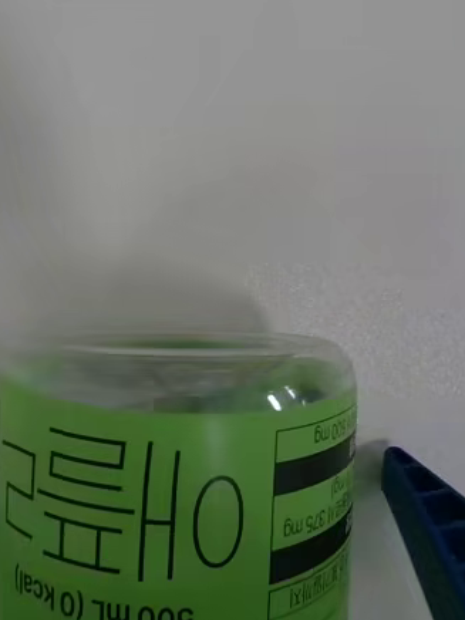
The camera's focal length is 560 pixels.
How far back from the lens is the spot at pixel 305,31? Round it. Say it as you would aloud.
Fourteen centimetres
Which is closer to the camera if you compare the spot at pixel 387,570 and the spot at pixel 273,586?
The spot at pixel 273,586
How far away from the viewer does the spot at pixel 398,204 sit? Round it. Say it as you would aloud.
Fourteen centimetres
Length of the straight line joining the spot at pixel 73,589 and the spot at pixel 387,570? Round it. Say it as you would aloud.
Nine centimetres
Determine whether the spot at pixel 351,27 is positioned farther from the camera than the spot at pixel 73,589. (Y/N)
Y
What's the depth of the spot at pixel 67,182 in this frame? Round it. Say it as you would aloud.
Thirteen centimetres
Estimate the true distance between the spot at pixel 273,586 and the spot at pixel 398,204. Round it. Say it as you would aloud.
Nine centimetres
